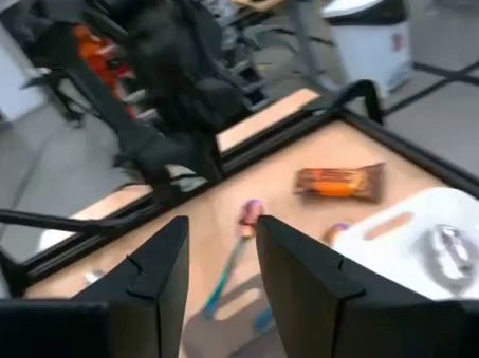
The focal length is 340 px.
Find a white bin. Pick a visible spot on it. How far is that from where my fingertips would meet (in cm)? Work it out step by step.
Where the fingertips would meet: pixel (221, 228), depth ≈ 10.9 cm
White bin: pixel (367, 14), depth ≈ 178.4 cm
Forward = object depth − fingertip depth = 178.4 − 10.9 = 167.5 cm
Right of the fingertips ≈ 93.3 cm
Down from the fingertips ≈ -84.3 cm
Straight-line distance = √(forward² + right² + down²) = √(167.5² + 93.3² + (-84.3)²) = 209.4 cm
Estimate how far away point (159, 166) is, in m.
0.621
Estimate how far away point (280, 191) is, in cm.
58.0
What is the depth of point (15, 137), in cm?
484.1
